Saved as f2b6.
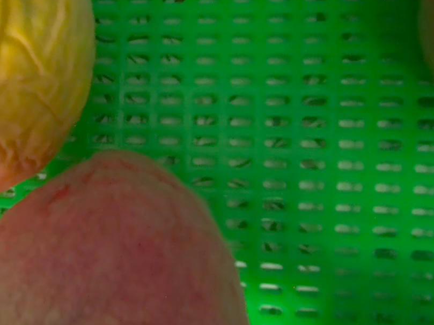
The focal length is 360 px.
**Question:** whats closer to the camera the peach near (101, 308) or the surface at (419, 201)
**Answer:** The peach near (101, 308).

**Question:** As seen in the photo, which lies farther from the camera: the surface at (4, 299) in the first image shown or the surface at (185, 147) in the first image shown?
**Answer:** The surface at (185, 147) in the first image shown.

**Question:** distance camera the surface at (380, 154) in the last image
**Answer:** 13.9 cm.

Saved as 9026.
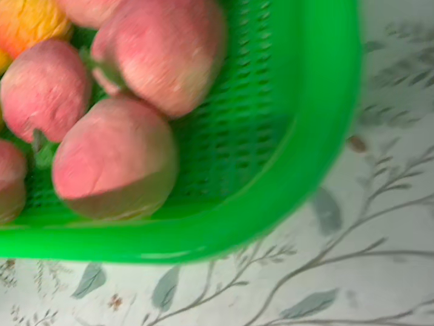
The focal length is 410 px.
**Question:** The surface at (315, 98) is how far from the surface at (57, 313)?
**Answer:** 22.6 cm.

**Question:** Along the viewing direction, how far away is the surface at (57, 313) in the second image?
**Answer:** 28.0 cm.

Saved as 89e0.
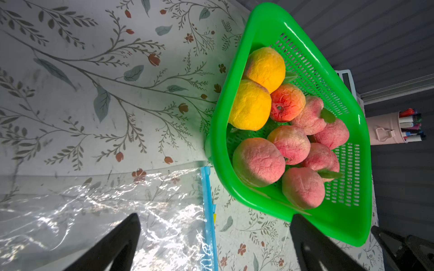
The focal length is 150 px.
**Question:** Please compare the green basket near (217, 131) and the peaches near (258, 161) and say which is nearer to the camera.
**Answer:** The green basket.

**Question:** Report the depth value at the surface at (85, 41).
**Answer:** 17.8 cm.

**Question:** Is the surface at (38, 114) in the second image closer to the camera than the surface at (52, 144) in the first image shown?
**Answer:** No.

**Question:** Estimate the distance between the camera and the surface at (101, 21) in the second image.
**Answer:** 28.7 cm.

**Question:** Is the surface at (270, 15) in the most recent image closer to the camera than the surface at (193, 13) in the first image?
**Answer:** No.

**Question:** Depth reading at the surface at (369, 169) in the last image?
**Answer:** 31.8 cm.

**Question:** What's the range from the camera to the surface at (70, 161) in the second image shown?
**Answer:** 22.0 cm.

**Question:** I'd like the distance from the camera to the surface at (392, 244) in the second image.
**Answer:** 22.5 cm.

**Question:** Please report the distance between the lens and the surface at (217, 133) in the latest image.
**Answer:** 14.3 cm.

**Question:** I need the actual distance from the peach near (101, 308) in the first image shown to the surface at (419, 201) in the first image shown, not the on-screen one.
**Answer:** 11.5 cm.

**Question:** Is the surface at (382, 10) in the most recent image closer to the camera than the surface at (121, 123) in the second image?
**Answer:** No.

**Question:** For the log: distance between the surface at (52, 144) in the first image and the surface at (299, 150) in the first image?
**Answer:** 8.4 cm.

